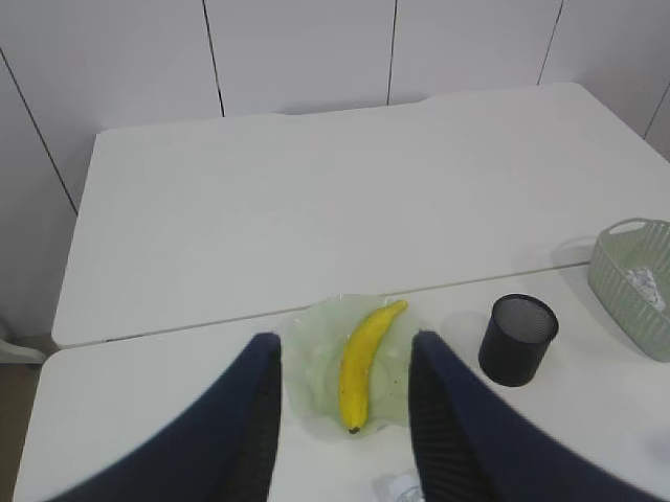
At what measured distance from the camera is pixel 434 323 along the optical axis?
793 mm

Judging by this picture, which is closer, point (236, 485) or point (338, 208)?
point (236, 485)

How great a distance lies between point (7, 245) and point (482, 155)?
1.20m

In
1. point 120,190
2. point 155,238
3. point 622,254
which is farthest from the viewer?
point 120,190

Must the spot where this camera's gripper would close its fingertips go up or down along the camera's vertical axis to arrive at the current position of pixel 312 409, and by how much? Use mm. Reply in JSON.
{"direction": "down", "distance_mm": 198}

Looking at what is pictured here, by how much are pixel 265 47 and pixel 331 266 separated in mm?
525

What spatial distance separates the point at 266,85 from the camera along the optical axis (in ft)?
3.83

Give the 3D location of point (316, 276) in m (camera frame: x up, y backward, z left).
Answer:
(-0.070, -0.863, 0.033)

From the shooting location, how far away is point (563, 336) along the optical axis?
0.78m

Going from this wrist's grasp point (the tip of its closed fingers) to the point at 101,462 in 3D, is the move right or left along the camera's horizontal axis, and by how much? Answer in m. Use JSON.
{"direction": "left", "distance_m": 0.292}

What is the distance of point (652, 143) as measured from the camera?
1.56m

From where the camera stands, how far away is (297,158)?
3.620ft

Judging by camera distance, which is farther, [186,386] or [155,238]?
[155,238]

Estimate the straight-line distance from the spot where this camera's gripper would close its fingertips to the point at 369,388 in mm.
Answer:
594

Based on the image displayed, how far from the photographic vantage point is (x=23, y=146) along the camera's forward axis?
1159 millimetres

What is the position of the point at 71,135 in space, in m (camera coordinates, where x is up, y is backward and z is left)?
(0.223, -1.165, 0.594)

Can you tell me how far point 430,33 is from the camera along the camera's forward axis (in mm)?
1153

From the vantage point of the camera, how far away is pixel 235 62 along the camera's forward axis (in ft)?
3.65

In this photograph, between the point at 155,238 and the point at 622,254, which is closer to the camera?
the point at 622,254

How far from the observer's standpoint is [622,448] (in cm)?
65.4

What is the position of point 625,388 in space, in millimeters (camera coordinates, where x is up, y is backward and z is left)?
(-212, -715, -398)

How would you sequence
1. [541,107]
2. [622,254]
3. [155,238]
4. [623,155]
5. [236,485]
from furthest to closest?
[541,107] > [623,155] > [155,238] > [622,254] > [236,485]

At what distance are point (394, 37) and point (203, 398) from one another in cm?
116.3

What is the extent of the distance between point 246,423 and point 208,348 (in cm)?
70.9

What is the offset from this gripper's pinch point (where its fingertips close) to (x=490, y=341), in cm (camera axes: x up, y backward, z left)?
(-11.2, -57.3, -20.5)

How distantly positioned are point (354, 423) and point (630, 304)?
438 millimetres

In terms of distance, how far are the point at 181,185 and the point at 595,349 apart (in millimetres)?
790
